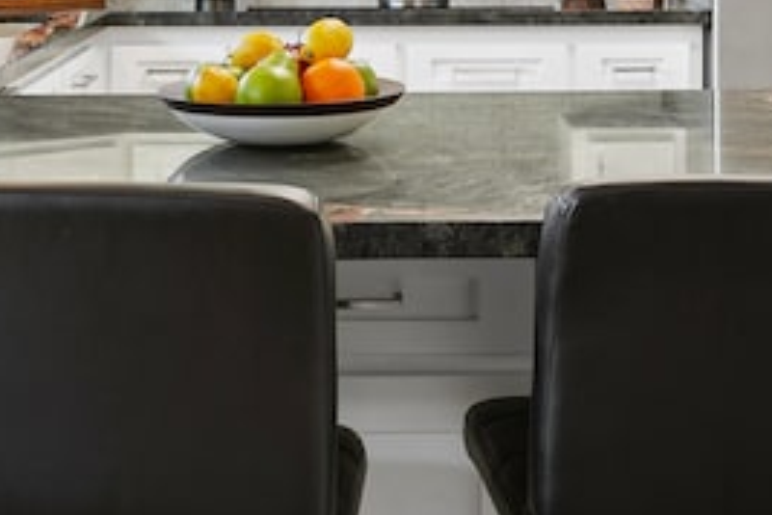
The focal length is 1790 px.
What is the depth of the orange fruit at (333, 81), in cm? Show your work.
Endpoints: (303, 94), (373, 95)
Actual span ≈ 8.1 cm
Apparent span = √((373 - 303)² + (95 - 94)²) = 70 px
Depth = focal length · actual span / apparent span = 1790 · 8.1 / 70 = 207.1 cm
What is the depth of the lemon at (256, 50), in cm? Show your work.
Endpoints: (231, 64), (280, 37)
Actual span ≈ 6.8 cm
Apparent span = √((280 - 231)² + (64 - 37)²) = 56 px
Depth = focal length · actual span / apparent span = 1790 · 6.8 / 56 = 217.4 cm
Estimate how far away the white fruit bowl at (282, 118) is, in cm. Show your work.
Endpoints: (160, 99), (404, 93)
Actual span ≈ 28.1 cm
Apparent span = √((404 - 160)² + (99 - 93)²) = 244 px
Depth = focal length · actual span / apparent span = 1790 · 28.1 / 244 = 206.1 cm
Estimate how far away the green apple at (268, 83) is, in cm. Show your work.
Endpoints: (236, 87), (301, 87)
Actual span ≈ 7.5 cm
Apparent span = 301 - 236 = 65 px
Depth = focal length · actual span / apparent span = 1790 · 7.5 / 65 = 206.5 cm
